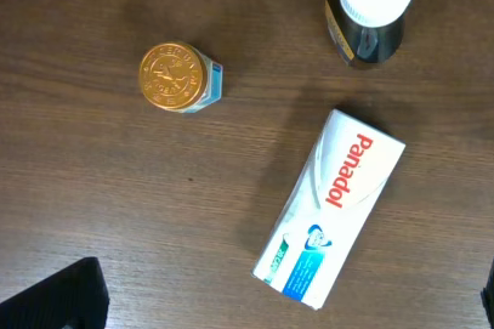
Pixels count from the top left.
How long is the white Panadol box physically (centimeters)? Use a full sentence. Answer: In real life, the white Panadol box is about 12.0 centimetres long.
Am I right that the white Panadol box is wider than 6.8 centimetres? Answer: No
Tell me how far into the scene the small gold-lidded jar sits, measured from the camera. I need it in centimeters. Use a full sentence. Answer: By my estimate, the small gold-lidded jar is 22.7 centimetres from the camera.
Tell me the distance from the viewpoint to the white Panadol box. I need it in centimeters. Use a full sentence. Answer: The white Panadol box has a depth from the camera of 24.7 centimetres.
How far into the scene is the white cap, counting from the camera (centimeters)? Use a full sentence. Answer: The camera depth at the white cap is 16.5 centimetres.
